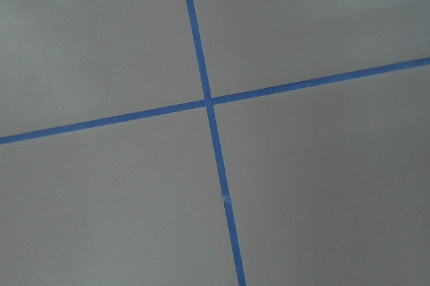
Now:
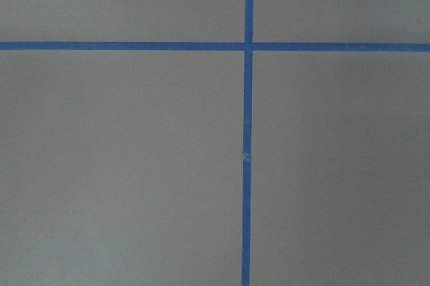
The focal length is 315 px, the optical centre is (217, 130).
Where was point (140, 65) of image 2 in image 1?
[118, 135]
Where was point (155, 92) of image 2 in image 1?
[135, 157]
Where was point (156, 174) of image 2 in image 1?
[148, 230]
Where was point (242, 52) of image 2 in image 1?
[204, 108]
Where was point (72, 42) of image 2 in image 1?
[56, 128]
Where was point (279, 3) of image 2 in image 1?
[227, 61]
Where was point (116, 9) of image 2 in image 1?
[90, 92]
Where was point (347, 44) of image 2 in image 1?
[293, 84]
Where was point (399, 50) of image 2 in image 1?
[340, 80]
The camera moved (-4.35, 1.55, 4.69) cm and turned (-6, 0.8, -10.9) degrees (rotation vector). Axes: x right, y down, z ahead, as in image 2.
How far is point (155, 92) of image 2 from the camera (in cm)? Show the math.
In image 1: (135, 157)
Lens distortion: small
Without the rotation = (135, 157) rotated by (6, -0.8, 10.9) degrees = (130, 108)
Disparity in x = 130 - 155 = -25 px
Pixels from centre = 130 - 217 = -87 px
Depth = (focal length * move right - pixels from centre * move ahead) / disparity = (315 * (-4.35) - (-87) * 4.69) / (-25) = (-1370.25 - (-408.03)) / (-25) = -962.22 / (-25) = 38.5 cm
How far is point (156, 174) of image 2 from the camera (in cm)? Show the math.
In image 1: (148, 230)
Lens distortion: small
Without the rotation = (148, 230) rotated by (6, -0.8, 10.9) degrees = (131, 180)
Disparity in x = 131 - 156 = -25 px
Pixels from centre = 131 - 217 = -86 px
Depth = (focal length * move right - pixels from centre * move ahead) / disparity = (315 * (-4.35) - (-86) * 4.69) / (-25) = (-1370.25 - (-403.34)) / (-25) = -966.91 / (-25) = 38.7 cm
